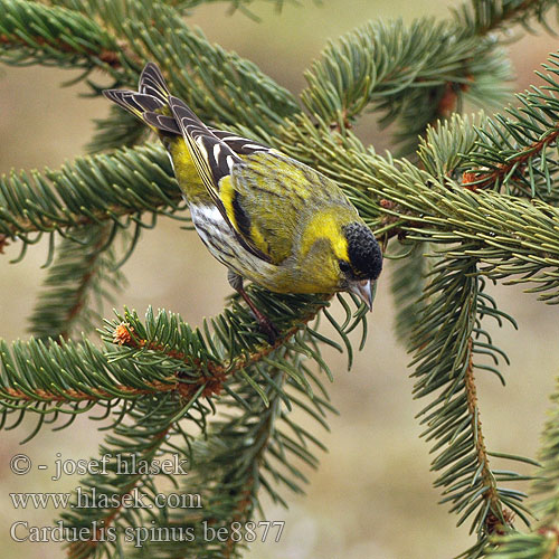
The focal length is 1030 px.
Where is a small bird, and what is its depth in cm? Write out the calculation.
Position in the image: (259, 206)
Edges: (105, 89), (371, 304)
Size in the image = √((371 - 105)² + (304 - 89)²) = 342 px
Physical size ≈ 11.2 cm
Distance = focal length × physical size / size in the image = 1030 × 11.2 / 342 = 33.7 cm
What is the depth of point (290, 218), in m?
0.341
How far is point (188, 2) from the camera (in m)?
0.353
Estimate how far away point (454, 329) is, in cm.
26.0
